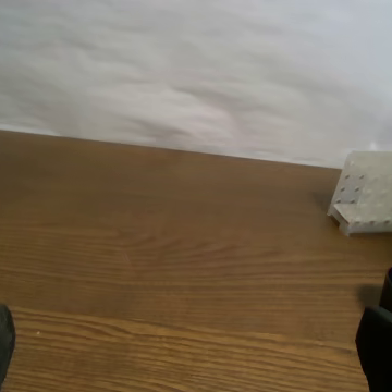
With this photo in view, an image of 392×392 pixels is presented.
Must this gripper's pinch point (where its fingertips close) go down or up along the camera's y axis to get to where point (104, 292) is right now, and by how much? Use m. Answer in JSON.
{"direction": "down", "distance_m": 0.056}

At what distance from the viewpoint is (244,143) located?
0.63 meters

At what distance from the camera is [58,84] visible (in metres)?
0.59

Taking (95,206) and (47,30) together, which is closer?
(95,206)

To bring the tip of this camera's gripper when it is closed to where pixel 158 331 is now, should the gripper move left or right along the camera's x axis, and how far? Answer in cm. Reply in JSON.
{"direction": "left", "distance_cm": 2.9}

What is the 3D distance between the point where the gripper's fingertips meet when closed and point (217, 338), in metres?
0.23

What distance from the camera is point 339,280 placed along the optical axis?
0.39 m

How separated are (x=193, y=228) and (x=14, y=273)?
8.04 inches

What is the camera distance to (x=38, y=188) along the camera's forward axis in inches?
18.85

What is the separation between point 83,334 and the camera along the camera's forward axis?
0.946 feet

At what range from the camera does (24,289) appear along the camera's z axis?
322mm

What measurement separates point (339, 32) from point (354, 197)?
262 millimetres

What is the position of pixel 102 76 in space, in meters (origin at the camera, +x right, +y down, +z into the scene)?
(-0.155, -0.198, 0.581)

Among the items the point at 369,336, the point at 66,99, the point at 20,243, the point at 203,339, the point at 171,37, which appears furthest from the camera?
the point at 66,99

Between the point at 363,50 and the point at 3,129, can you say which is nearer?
the point at 363,50

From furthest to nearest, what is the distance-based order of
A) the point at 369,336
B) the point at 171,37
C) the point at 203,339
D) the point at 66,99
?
the point at 66,99 > the point at 171,37 > the point at 203,339 > the point at 369,336

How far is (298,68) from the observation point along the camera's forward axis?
567mm

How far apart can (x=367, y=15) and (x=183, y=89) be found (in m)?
0.29

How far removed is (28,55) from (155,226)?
377mm

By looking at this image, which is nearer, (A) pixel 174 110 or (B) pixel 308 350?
(B) pixel 308 350

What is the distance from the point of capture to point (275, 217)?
48.3 cm

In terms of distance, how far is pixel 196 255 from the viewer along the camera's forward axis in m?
0.40

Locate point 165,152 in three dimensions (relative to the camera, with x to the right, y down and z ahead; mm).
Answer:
(-54, -76, 626)

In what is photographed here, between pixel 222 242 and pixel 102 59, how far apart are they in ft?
1.19

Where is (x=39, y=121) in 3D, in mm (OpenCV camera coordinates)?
(-282, -134, 624)

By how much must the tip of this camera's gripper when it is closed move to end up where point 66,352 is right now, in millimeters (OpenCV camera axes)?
(-99, 88, 177)

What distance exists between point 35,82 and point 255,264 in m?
0.48
